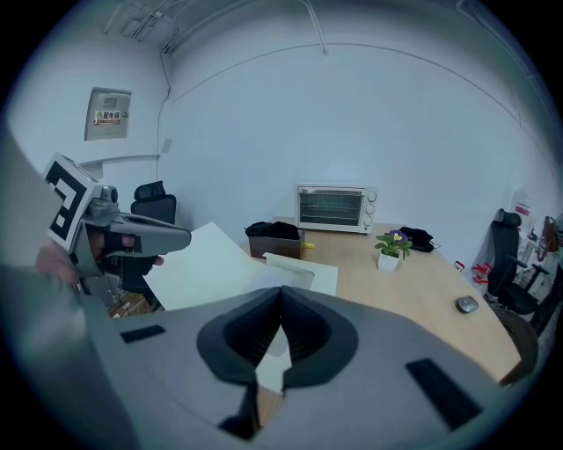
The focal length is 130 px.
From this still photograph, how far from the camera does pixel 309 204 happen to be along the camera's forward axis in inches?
27.34

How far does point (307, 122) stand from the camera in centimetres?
76.0

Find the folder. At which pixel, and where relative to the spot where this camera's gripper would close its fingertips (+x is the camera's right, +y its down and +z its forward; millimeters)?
[207, 259], offset (-235, 69, 294)

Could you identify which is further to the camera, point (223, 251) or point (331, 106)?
point (331, 106)

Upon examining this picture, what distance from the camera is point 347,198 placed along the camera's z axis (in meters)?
0.616

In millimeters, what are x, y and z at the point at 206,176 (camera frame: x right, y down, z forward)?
(-709, -451, 1142)

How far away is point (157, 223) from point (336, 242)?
65.8 cm

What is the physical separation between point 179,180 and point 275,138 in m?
1.190

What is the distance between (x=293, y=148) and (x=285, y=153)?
0.067 m

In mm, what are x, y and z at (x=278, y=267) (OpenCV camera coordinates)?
(-6, 153, 439)

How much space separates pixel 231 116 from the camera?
0.877 metres

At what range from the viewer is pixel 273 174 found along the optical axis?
3.147 feet

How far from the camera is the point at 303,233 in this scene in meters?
0.524

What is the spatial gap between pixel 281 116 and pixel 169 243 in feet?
3.362

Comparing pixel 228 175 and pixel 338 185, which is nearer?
pixel 338 185

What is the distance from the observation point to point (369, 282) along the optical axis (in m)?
0.351

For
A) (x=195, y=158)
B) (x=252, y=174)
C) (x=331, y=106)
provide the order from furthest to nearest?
(x=195, y=158)
(x=252, y=174)
(x=331, y=106)

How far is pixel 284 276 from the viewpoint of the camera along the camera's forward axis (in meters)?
0.404
